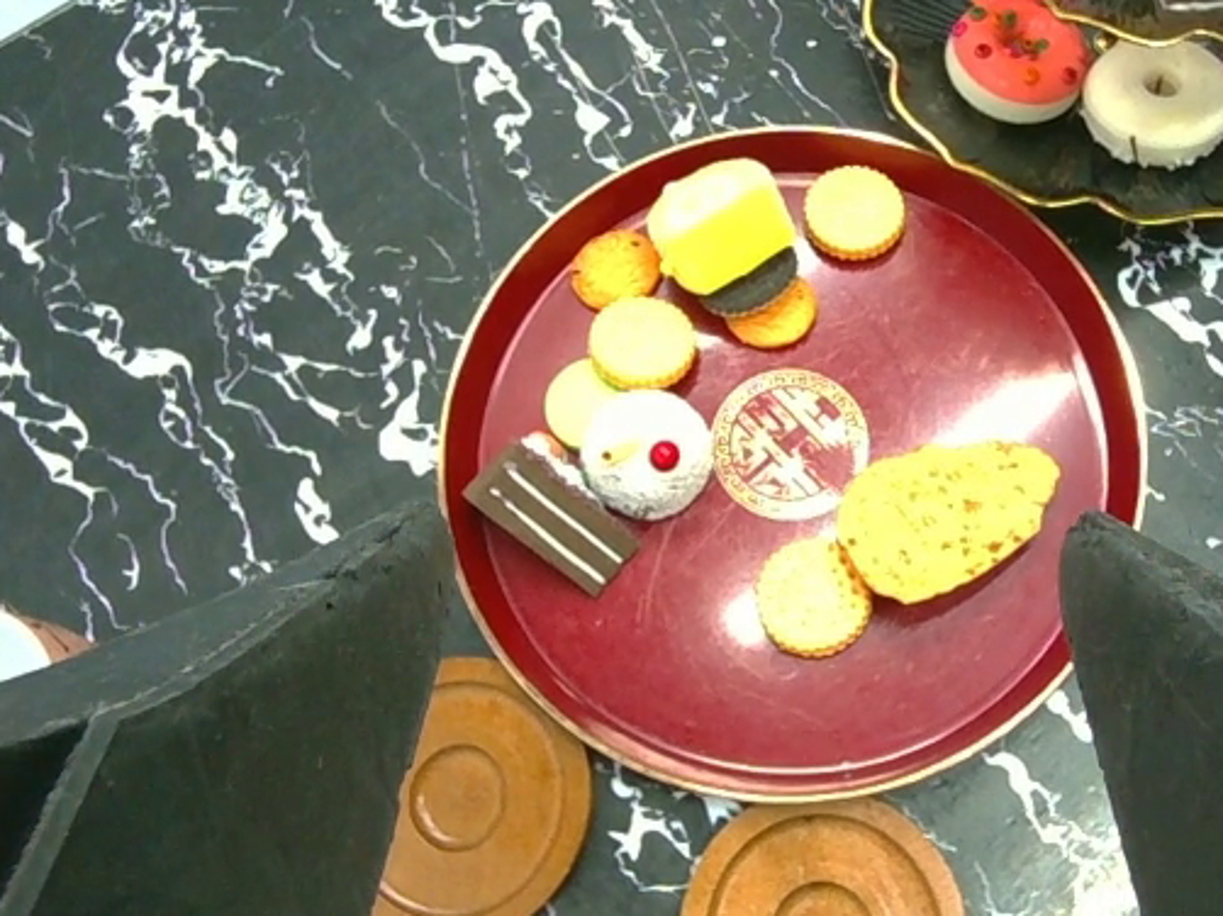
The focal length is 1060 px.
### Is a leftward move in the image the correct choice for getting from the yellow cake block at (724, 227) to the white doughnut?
No.

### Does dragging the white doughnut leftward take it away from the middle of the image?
No.

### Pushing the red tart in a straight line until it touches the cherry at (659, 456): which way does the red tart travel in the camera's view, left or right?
Left.

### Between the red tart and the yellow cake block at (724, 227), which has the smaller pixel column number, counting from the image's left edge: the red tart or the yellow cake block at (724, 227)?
The yellow cake block.

